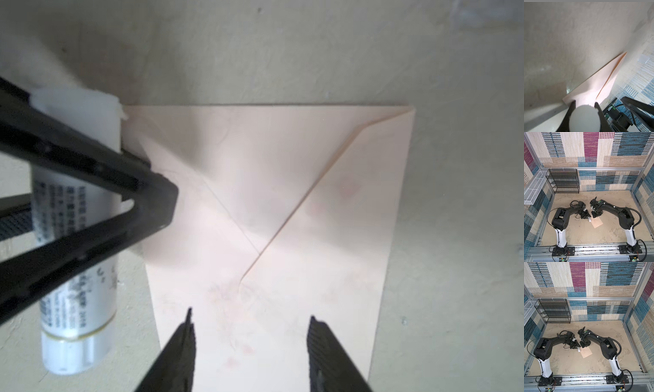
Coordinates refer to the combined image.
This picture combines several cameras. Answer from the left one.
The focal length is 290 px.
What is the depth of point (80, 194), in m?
0.09
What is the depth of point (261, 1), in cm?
9.5
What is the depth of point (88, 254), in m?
0.09
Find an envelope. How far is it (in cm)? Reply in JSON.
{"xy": [290, 174], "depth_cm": 11.4}
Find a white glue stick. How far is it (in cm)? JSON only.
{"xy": [77, 312], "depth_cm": 9.5}
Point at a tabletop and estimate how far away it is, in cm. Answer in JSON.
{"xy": [290, 14], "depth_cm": 9.5}
